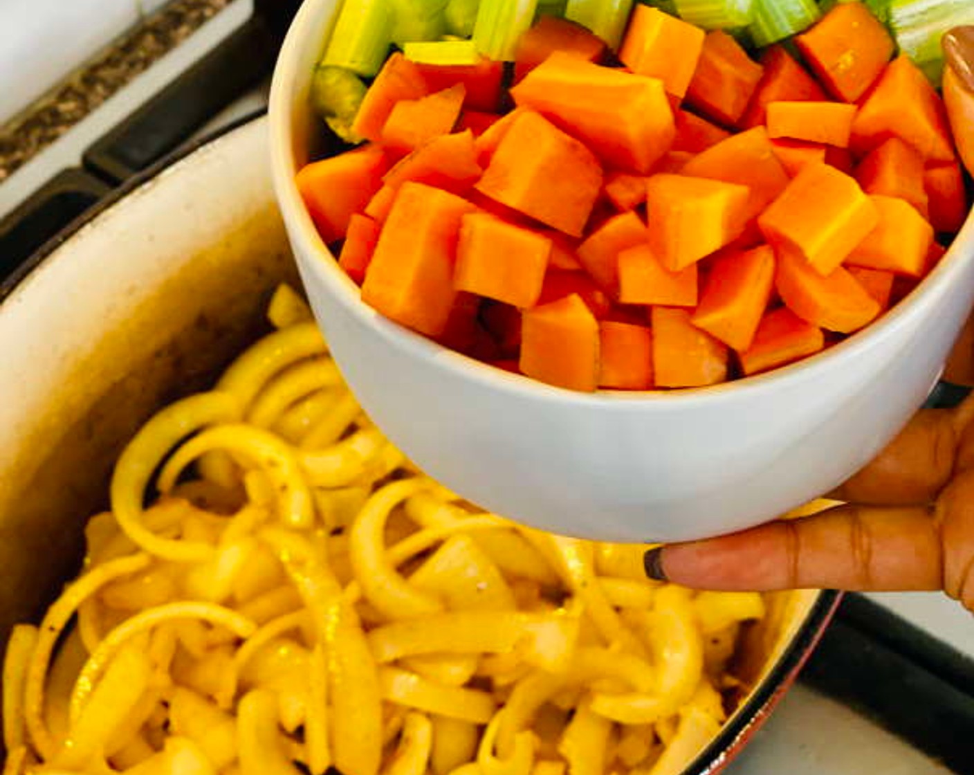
Query: Please estimate how far the cubed carrot @ (x=602, y=108) lies from the green celery piece @ (x=443, y=52). (in inches)
Result: 1.4 in
Query: Along its longest axis, how long is the cubed carrot @ (x=602, y=108) (inches)?
Result: 1.1 in
Query: Tell me the distance from the viewpoint to the green celery piece @ (x=443, y=52). (in inches)
Result: 13.7 in
Query: In this picture, how far from the camera is the cubed carrot @ (x=602, y=108) (inches)?
Result: 12.9 in
